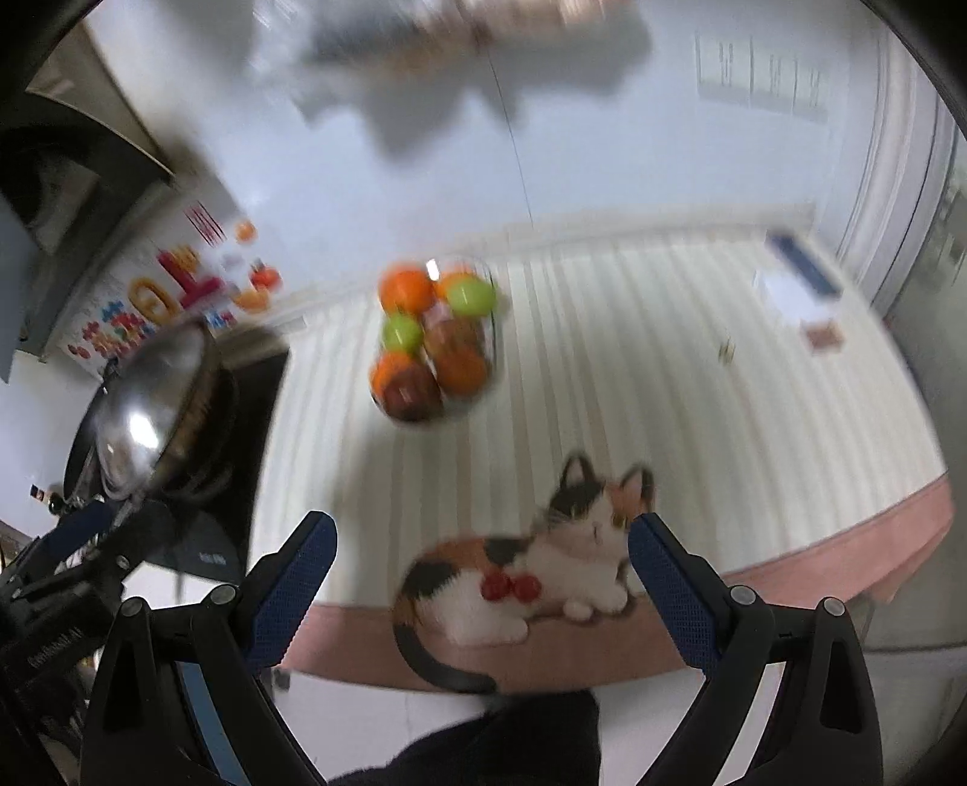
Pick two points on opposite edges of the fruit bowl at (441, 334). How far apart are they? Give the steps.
Real span ≈ 15.0 cm
Opposite edges: (381, 340), (498, 340)
Apparent span = 498 - 381 = 117 px
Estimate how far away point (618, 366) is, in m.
0.415
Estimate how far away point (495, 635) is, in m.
0.310
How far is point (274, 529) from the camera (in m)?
0.429
